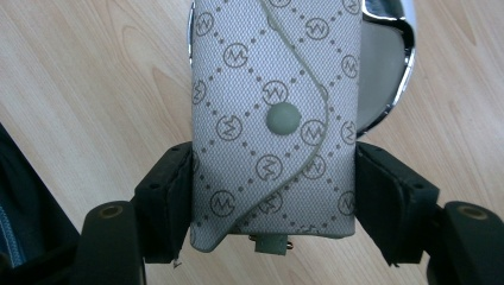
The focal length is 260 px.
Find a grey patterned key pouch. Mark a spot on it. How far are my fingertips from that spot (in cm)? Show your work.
Where the fingertips would meet: pixel (272, 157), depth ~ 11.2 cm
Grey patterned key pouch: pixel (273, 113), depth ~ 8.2 cm
Forward = object depth - fingertip depth = 8.2 - 11.2 = -3.0 cm
Right of the fingertips ~ -0.2 cm
Down from the fingertips ~ -1.6 cm
Distance = sqrt(forward**2 + right**2 + down**2) = sqrt((-3.0)**2 + (-0.2)**2 + (-1.6)**2) = 3.4 cm
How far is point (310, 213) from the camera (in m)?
0.084
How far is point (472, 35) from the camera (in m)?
0.259
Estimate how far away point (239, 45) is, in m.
0.083
